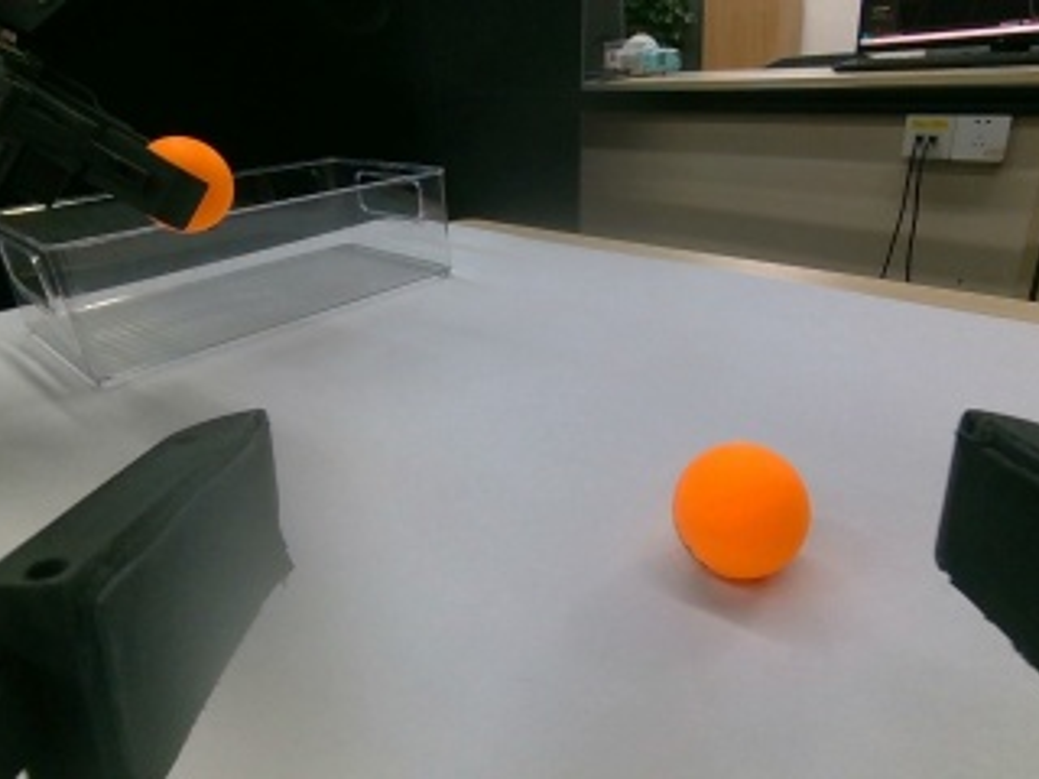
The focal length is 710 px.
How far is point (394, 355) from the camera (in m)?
0.391
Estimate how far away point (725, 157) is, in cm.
165.3
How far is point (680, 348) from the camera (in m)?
0.374
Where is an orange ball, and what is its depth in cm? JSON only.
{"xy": [745, 511], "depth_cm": 19.5}
